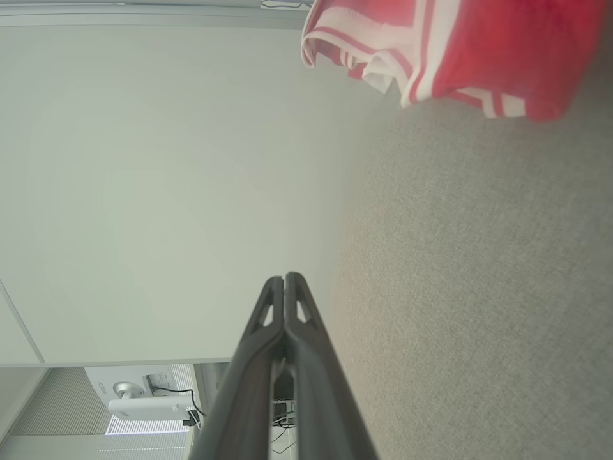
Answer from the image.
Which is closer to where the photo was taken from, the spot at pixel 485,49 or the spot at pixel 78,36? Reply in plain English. In the depth comparison of the spot at pixel 485,49 and the spot at pixel 78,36, the closer one is the spot at pixel 485,49.
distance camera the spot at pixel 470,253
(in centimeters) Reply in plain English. The distance from the camera to the spot at pixel 470,253 comes out to 20 cm.
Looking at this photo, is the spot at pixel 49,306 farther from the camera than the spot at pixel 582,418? yes
